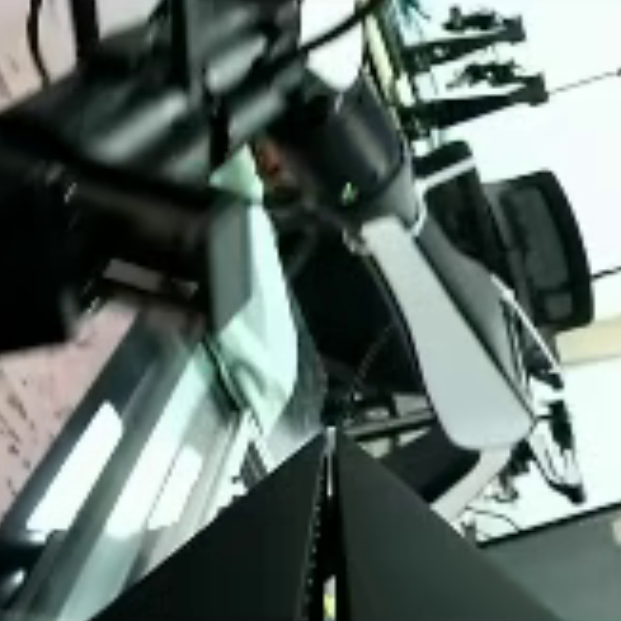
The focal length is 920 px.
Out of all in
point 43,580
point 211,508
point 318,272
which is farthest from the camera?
point 318,272

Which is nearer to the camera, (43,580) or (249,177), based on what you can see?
(43,580)

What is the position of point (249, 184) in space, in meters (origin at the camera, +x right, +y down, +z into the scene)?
(-0.060, -0.124, 0.908)

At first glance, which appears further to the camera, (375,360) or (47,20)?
(375,360)

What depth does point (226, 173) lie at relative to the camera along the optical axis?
35.36 inches

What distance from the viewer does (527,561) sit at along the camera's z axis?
1655 mm

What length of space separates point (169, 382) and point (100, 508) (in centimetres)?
17.7

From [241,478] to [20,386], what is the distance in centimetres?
36.4

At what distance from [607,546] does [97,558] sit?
1235 millimetres

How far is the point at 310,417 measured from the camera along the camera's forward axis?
1202mm

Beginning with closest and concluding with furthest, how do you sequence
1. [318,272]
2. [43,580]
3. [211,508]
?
[43,580] < [211,508] < [318,272]

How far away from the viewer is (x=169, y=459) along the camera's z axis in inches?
30.82

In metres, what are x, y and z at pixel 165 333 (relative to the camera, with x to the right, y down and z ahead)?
(-0.132, 0.021, 0.837)

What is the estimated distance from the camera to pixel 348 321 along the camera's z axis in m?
1.872

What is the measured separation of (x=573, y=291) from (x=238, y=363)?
101.1cm

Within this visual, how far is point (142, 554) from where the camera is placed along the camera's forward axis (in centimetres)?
70.1

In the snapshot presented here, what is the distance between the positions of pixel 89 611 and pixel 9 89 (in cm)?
37.3

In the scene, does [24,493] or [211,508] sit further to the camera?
[211,508]

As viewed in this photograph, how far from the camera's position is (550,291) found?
1.782 m

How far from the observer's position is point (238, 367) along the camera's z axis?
3.109 ft

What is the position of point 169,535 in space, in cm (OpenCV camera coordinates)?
(-11.5, 18.4, 74.8)

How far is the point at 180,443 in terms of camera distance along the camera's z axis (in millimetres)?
813

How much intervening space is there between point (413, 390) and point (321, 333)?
0.223 metres
